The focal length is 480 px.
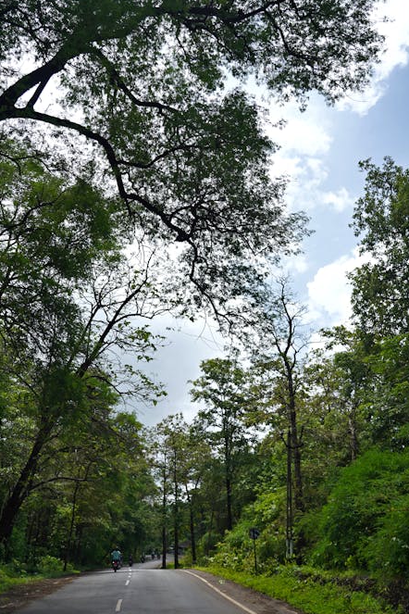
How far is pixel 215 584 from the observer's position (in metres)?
17.4

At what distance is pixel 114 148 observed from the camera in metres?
8.25

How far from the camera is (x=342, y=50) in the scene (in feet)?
25.7

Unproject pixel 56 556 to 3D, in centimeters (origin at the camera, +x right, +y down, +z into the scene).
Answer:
(-1264, 2131, 4092)

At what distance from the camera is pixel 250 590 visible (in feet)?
49.7

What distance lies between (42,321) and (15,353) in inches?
39.0

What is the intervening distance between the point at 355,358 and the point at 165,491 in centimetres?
2765

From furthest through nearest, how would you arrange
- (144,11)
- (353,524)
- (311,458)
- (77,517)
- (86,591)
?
(77,517) → (311,458) → (86,591) → (353,524) → (144,11)

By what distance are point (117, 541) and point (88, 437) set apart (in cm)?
4787

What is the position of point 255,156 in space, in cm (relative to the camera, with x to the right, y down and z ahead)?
(81, -237, 759)

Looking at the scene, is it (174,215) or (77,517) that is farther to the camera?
(77,517)

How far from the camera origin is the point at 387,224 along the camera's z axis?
2393cm

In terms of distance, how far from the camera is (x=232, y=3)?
7368 mm

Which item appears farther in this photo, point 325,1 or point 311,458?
point 311,458

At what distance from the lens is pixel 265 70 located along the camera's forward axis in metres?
8.27

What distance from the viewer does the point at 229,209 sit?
8.01 m

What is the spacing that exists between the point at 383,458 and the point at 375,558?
401 cm

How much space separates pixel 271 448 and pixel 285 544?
360 cm

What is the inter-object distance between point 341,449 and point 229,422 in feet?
42.9

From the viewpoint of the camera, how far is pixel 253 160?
303 inches

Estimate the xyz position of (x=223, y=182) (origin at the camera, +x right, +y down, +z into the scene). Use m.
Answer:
(0.30, -1.98, 7.71)

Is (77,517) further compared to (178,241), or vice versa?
(77,517)

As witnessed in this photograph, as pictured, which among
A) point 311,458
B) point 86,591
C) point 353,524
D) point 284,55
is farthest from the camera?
point 311,458
